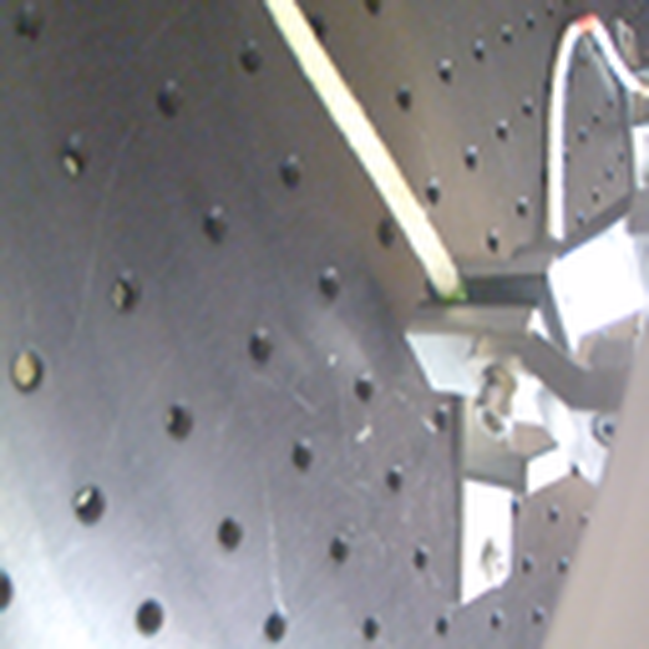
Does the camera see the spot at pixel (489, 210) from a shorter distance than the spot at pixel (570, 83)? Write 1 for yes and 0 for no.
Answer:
1
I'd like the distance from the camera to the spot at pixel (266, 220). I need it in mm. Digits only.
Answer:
127
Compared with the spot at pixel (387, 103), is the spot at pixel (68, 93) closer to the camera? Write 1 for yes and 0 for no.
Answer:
1
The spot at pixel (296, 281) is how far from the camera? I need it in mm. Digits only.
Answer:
131
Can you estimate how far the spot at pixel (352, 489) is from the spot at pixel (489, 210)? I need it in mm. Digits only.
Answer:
91
